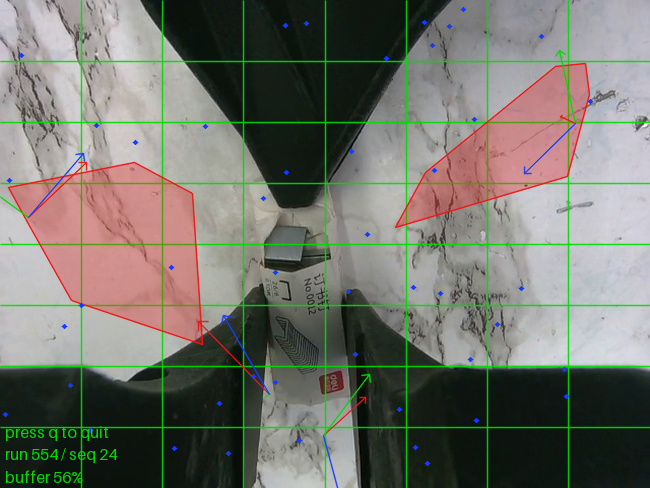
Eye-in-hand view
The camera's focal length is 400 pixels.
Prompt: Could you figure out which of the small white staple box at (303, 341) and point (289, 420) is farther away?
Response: point (289, 420)

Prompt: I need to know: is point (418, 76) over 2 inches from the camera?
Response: yes

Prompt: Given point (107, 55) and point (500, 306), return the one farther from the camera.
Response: point (500, 306)

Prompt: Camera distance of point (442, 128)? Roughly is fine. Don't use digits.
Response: five inches

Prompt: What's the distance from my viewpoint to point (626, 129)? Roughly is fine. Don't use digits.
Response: five inches

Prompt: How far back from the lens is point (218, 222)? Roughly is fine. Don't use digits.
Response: six inches

